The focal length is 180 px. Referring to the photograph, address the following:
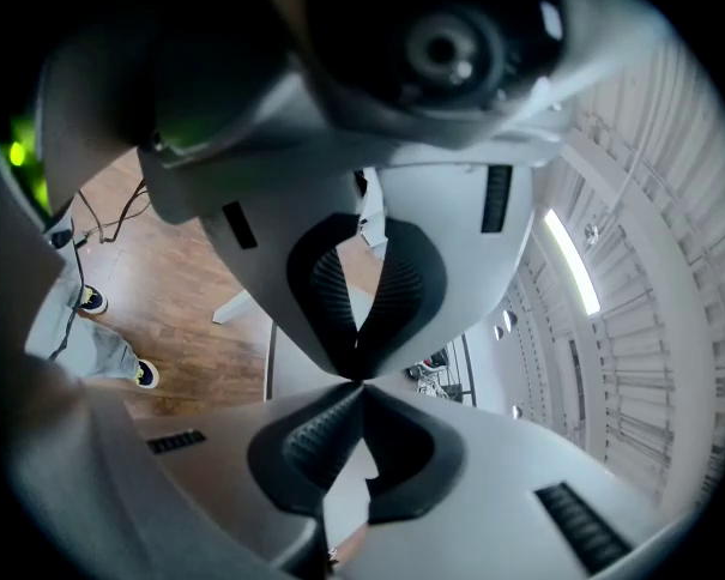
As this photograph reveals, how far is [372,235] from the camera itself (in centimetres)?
267.4

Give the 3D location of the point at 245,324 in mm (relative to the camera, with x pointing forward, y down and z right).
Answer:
(960, 204, -699)

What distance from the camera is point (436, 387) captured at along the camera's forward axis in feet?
3.234

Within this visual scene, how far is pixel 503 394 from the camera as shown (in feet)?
15.114

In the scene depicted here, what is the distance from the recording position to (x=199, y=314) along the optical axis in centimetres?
74.8

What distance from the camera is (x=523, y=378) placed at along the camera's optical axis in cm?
439.9

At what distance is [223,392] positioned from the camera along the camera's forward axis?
72.8cm

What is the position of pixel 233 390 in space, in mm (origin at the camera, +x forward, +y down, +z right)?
(772, 534, -690)

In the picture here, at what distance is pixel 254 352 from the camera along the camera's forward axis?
952mm

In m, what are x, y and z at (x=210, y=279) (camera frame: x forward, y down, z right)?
(0.844, -0.056, -0.858)

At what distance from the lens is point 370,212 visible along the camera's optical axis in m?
2.519

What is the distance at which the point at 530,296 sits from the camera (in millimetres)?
3496
